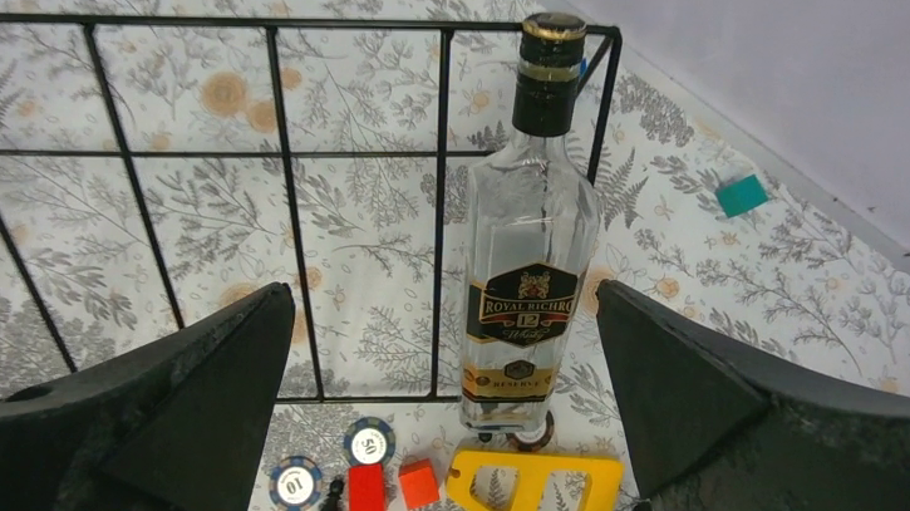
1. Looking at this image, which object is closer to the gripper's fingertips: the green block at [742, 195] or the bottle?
the bottle
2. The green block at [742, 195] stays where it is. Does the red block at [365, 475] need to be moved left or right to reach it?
right
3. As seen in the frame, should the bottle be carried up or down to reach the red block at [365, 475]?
down
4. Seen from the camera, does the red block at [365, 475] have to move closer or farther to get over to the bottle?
closer
